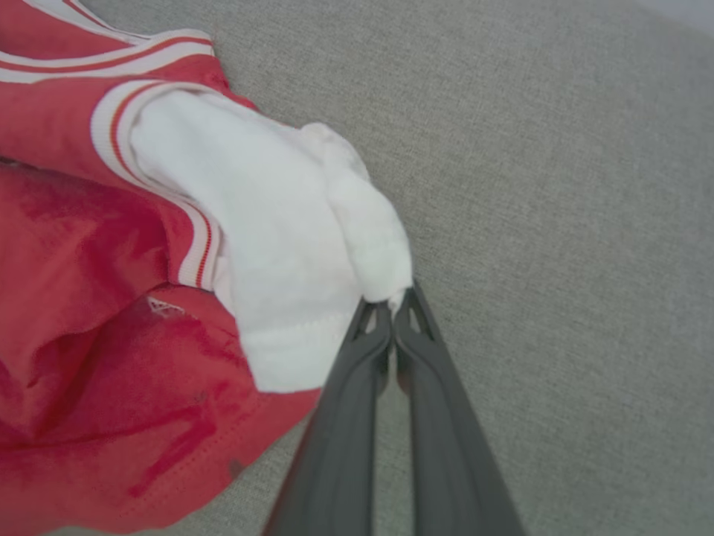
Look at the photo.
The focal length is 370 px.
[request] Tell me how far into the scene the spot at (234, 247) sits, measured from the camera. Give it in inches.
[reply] ~4.3 inches.
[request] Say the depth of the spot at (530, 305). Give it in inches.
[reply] ~6.6 inches.
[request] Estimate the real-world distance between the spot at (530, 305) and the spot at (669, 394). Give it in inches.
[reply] ~3.2 inches.
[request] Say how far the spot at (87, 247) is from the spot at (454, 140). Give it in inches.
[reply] ~6.6 inches.
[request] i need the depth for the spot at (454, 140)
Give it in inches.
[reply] ~7.4 inches.
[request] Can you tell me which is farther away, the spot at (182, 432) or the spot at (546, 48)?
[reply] The spot at (546, 48).
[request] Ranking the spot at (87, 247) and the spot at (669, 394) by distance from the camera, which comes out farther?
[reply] The spot at (669, 394).
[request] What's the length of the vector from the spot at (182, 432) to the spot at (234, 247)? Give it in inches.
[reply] ~3.2 inches.
